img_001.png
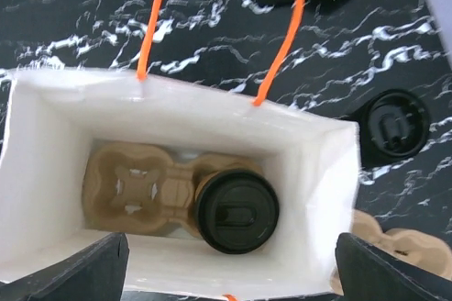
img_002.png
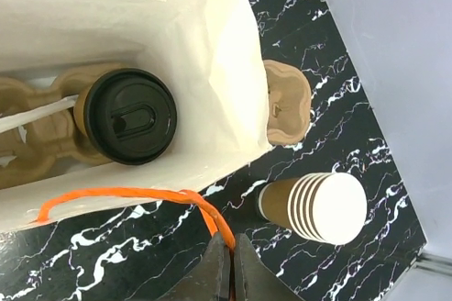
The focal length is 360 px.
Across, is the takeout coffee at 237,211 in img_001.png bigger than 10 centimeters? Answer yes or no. no
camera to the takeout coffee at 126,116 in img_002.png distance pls It's about 32.3 centimeters away.
